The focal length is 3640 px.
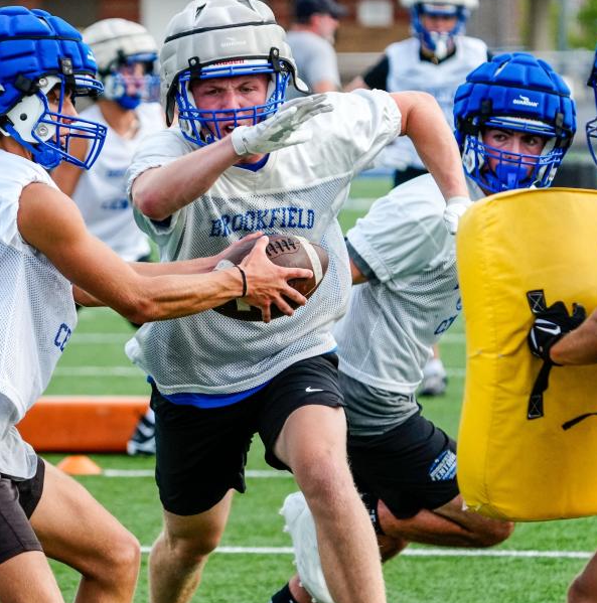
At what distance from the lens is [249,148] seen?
9.41 metres

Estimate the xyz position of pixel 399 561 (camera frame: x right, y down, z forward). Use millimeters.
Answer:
(415, 1071, 14993)

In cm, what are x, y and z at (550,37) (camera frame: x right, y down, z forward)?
(537, -563, 7794)

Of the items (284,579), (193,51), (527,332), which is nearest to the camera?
(527,332)

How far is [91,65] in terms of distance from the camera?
9.22 m

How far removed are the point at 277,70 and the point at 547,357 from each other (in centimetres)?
221

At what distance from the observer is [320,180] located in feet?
34.8

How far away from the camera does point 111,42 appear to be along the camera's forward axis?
20.4m

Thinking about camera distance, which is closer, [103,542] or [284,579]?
[103,542]

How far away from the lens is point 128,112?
20495 millimetres

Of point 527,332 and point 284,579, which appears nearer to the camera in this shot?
point 527,332

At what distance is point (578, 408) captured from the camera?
8.60 m

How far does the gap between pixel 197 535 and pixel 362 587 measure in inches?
60.7

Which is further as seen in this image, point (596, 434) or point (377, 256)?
point (377, 256)

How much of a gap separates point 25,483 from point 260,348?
57.1 inches

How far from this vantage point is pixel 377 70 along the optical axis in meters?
23.3

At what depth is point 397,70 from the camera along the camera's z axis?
23114 millimetres

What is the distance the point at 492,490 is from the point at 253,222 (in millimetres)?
1955

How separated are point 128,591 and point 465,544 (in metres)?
2.86

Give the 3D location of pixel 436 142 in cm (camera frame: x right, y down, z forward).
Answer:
(41, -47, 1079)

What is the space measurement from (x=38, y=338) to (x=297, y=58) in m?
18.0

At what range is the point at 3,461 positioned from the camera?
8.96 m

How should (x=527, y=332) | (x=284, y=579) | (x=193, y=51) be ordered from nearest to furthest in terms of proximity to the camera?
(x=527, y=332), (x=193, y=51), (x=284, y=579)
